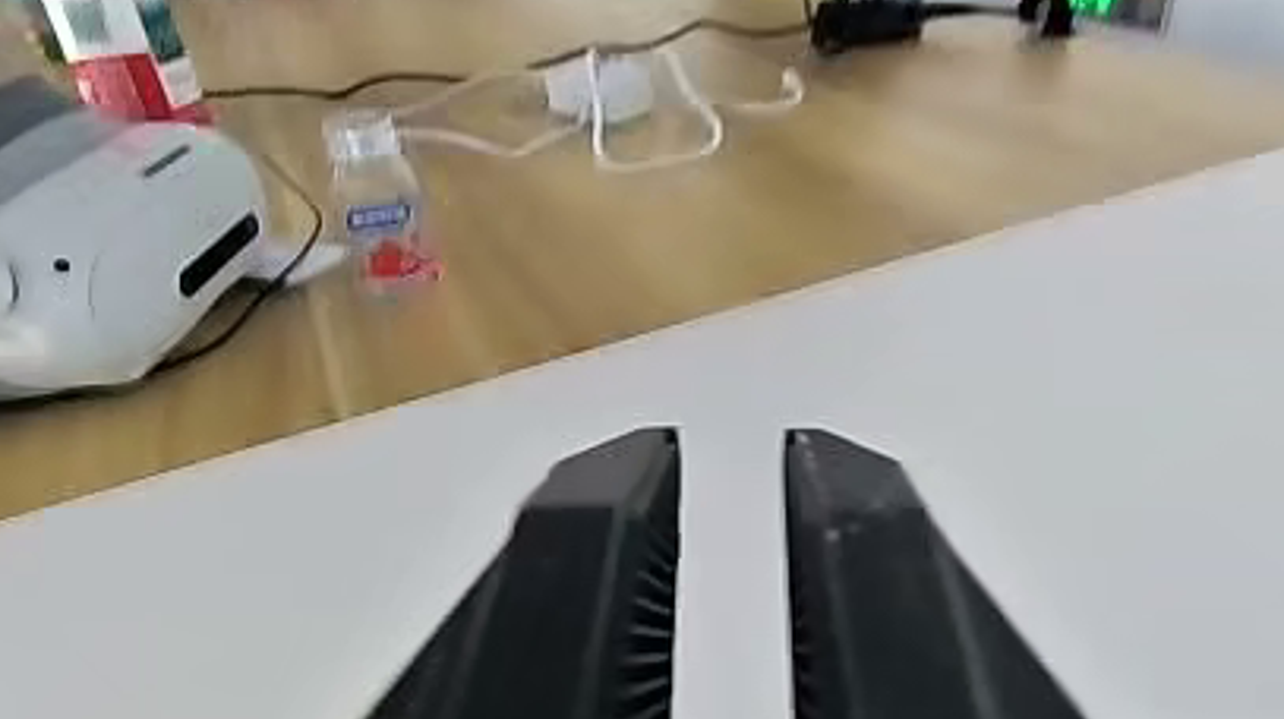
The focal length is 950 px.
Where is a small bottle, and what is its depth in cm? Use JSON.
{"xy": [376, 184], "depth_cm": 42.5}
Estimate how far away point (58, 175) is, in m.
0.355
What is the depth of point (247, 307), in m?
0.459
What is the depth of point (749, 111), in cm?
66.3
